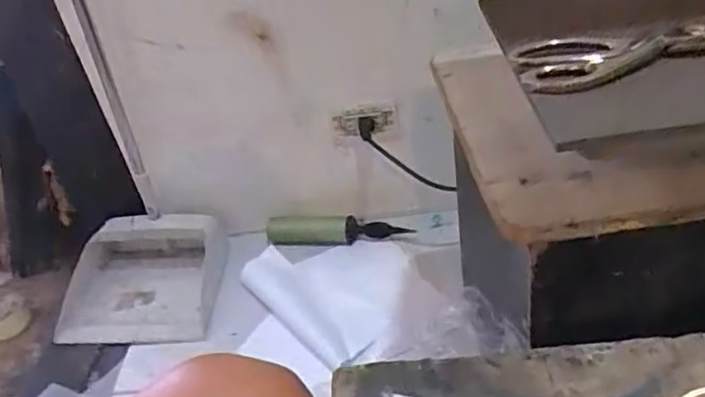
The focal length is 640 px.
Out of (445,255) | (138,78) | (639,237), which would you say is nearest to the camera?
(639,237)

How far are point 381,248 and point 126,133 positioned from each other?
1.596ft

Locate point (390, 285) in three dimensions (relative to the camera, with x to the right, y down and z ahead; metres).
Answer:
(0.063, 0.147, 1.073)

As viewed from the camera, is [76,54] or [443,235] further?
[443,235]

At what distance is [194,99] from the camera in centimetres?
104.8

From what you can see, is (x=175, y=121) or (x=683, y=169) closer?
(x=683, y=169)

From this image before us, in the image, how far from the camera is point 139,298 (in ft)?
3.653

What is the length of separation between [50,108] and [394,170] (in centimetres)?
66.5

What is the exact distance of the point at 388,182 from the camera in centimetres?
113.9

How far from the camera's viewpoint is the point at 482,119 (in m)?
0.693

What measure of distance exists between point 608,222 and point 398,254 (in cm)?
64.8

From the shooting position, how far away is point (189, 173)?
3.681ft

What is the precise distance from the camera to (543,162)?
562 mm

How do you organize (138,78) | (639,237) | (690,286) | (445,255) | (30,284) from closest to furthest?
(639,237)
(690,286)
(138,78)
(445,255)
(30,284)

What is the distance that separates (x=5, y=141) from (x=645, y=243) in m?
1.264

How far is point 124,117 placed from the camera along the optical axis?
106.1cm

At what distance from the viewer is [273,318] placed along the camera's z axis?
1.033 meters

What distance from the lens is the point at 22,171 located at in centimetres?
138.8

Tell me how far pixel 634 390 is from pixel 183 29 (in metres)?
0.833

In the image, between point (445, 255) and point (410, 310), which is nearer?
point (410, 310)

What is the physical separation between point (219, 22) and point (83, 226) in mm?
707

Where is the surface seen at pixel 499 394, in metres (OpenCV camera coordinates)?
(0.100, 0.133, 0.432)

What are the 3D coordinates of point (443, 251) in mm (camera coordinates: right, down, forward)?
(166, 95, 1155)
